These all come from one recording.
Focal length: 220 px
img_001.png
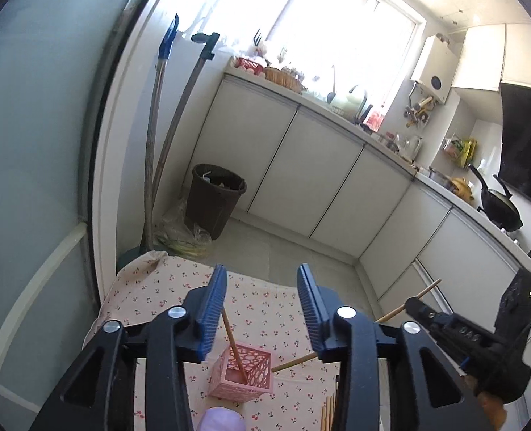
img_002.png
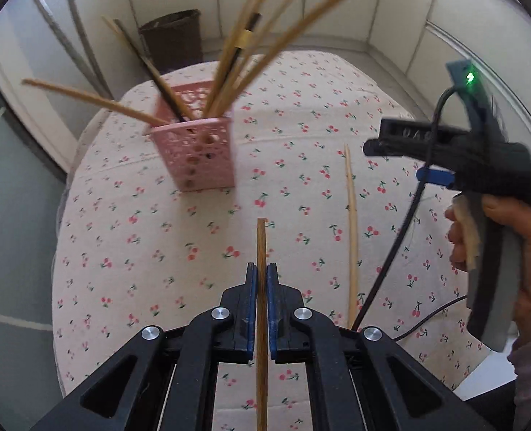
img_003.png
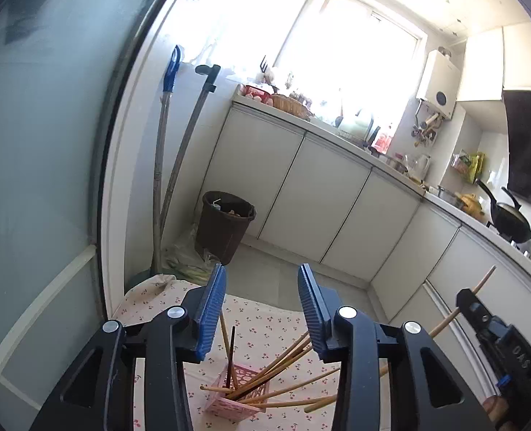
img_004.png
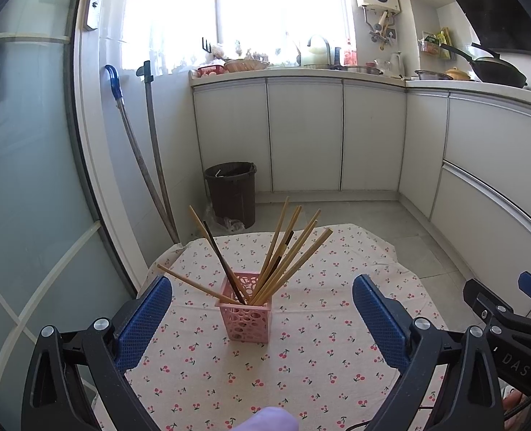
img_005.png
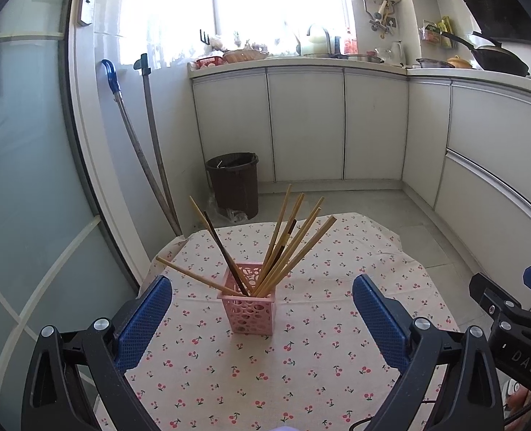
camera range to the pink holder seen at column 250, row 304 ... 11.2 in
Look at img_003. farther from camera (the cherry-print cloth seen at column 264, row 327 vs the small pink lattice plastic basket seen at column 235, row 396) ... The cherry-print cloth
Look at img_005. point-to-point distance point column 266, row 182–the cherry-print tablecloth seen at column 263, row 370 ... 43.8 in
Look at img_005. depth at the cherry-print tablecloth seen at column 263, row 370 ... 10.7 in
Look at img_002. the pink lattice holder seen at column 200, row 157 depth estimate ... 7.8 in
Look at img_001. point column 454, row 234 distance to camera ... 28.8 in
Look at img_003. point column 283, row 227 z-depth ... 49.0 in
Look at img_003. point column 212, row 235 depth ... 38.5 in
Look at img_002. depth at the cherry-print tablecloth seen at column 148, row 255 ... 8.4 in
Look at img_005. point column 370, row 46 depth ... 47.3 in
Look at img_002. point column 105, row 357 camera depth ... 6.3 in
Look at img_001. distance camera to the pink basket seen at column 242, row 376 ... 12.7 in
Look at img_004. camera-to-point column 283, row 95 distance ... 40.8 in
